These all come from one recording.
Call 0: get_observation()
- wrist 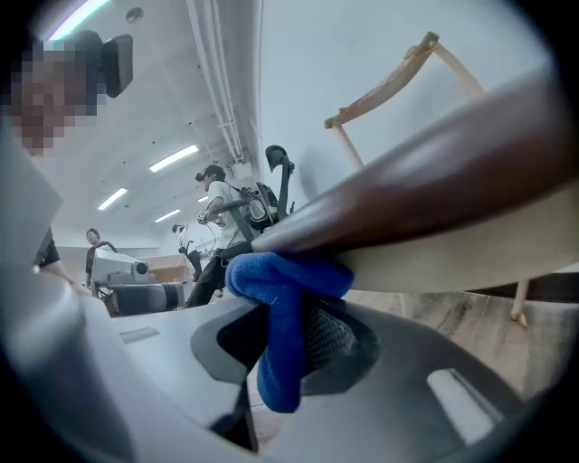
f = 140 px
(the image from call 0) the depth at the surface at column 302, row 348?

3.2 in, roughly.

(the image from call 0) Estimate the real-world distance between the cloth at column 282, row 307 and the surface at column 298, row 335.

approx 1.0 in

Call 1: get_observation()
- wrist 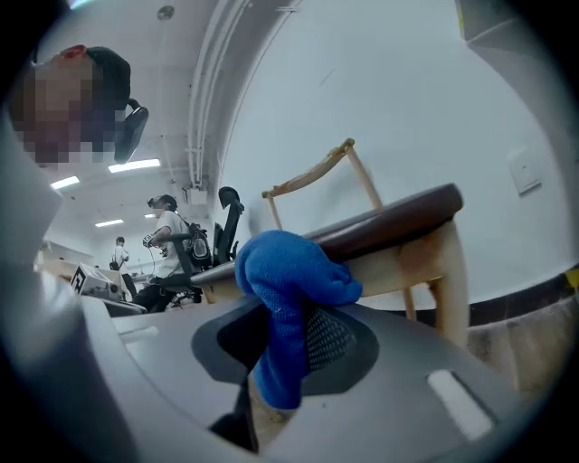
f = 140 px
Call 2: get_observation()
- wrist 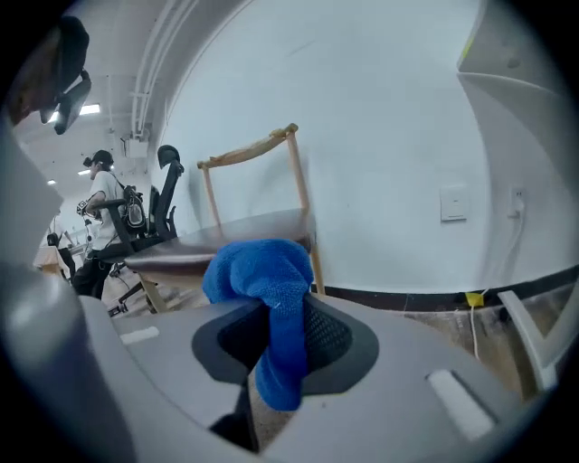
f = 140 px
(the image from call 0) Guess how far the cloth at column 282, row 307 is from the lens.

Depth: 3.4 in.

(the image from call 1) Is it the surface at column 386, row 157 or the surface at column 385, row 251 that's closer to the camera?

Pretty sure it's the surface at column 385, row 251.

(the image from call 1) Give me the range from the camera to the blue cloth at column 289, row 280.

Roughly 3.2 in from the viewpoint.

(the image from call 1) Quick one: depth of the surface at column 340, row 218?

Estimated at 21.1 in.

